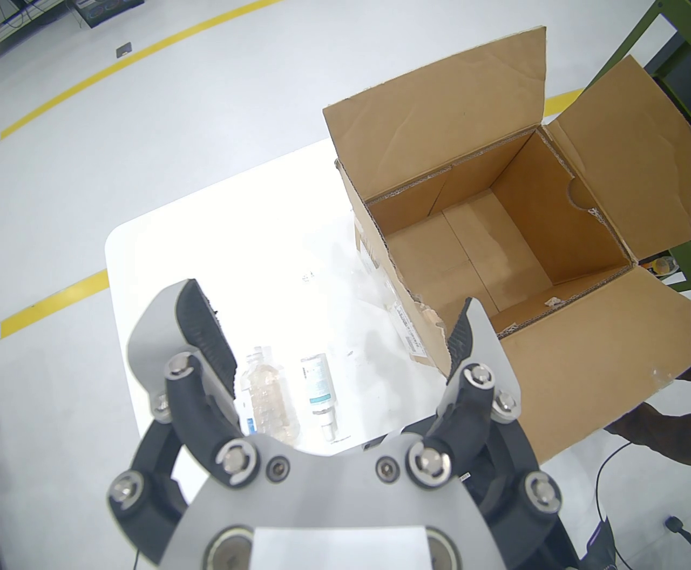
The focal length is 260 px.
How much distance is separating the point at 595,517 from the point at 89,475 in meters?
1.853

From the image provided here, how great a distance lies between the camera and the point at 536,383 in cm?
25.0

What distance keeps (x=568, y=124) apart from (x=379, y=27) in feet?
5.080

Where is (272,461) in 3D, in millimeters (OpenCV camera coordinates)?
(-16, 44, 64)

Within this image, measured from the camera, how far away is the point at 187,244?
542 millimetres

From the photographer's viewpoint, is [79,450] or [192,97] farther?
[192,97]

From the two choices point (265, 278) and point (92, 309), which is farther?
point (92, 309)

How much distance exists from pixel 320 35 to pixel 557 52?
52.83 inches

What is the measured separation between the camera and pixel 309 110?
1.229 m

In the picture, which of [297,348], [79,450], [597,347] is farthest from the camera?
[79,450]

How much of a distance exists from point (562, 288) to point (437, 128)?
314 mm

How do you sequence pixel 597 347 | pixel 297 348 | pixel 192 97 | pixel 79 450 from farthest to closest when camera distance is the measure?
pixel 192 97, pixel 79 450, pixel 297 348, pixel 597 347

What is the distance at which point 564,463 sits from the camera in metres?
0.633

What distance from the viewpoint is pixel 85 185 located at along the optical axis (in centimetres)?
119.3

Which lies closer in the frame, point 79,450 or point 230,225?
point 230,225

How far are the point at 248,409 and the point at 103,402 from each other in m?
1.175

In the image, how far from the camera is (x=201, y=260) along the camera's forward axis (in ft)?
1.743

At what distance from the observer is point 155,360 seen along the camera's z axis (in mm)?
85

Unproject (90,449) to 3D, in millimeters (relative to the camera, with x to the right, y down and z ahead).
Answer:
(-1096, 721, 1055)

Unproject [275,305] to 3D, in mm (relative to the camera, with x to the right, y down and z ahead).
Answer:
(-119, 33, 502)

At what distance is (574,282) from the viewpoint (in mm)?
396

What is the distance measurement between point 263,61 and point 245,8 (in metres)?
0.461

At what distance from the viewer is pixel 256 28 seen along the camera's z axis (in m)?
1.337
